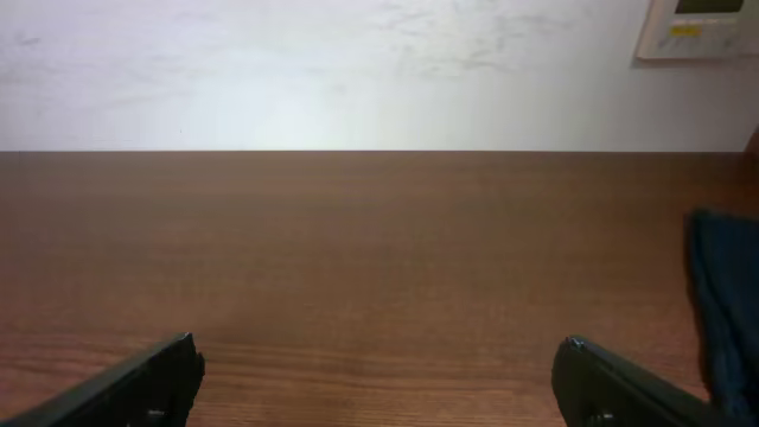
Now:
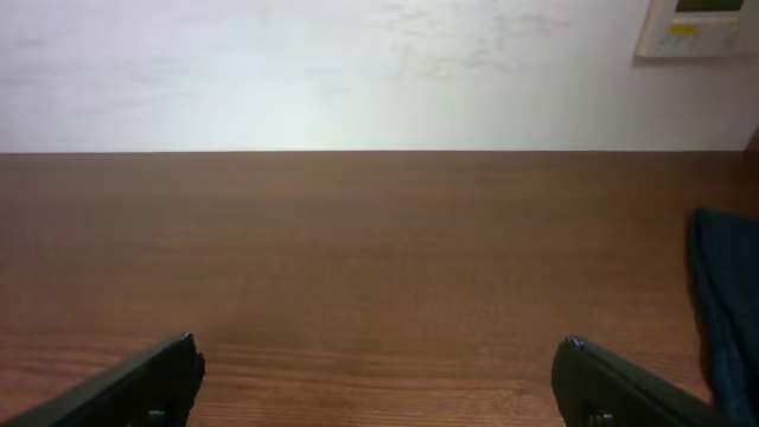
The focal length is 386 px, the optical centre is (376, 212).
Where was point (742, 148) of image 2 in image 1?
[742, 150]
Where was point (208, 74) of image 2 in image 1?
[208, 73]
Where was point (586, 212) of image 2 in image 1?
[586, 213]
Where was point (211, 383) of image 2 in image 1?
[211, 383]
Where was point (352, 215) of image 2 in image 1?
[352, 215]
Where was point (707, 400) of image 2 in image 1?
[706, 400]
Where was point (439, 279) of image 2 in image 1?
[439, 279]
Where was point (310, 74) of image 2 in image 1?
[310, 73]
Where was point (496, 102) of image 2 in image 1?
[496, 103]
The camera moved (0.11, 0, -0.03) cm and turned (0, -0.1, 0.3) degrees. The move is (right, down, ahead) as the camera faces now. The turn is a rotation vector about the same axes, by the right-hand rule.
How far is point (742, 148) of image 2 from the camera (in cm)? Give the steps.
Match in image 1: (742, 150)
Lens distortion: small
Without the rotation = (742, 150) rotated by (0, 0.1, -0.3) degrees = (743, 148)
Shift in x = 743 - 742 = 1 px, too small to triangulate
Depth ~ 59.1 cm
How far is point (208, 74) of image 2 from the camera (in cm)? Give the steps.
Match in image 1: (208, 73)
Lens distortion: small
Without the rotation = (208, 73) rotated by (0, 0.1, -0.3) degrees = (208, 74)
Shift in x = 208 - 208 = 0 px, too small to triangulate
Depth ~ 57.2 cm
